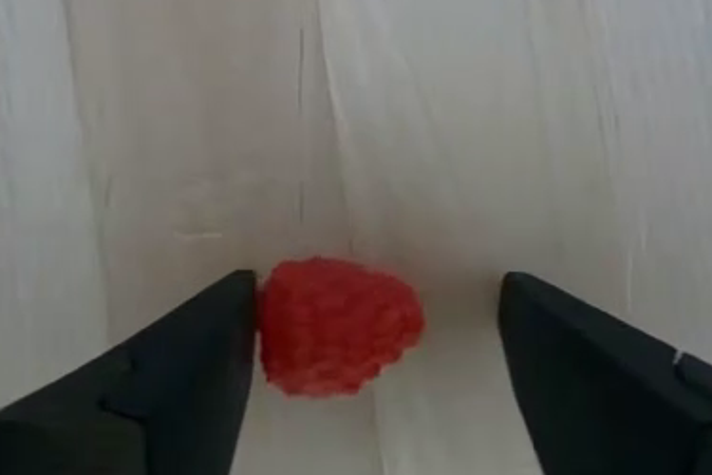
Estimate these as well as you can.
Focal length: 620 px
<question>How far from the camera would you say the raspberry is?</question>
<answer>0.096 metres</answer>
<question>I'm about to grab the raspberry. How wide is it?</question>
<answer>0.027 metres</answer>
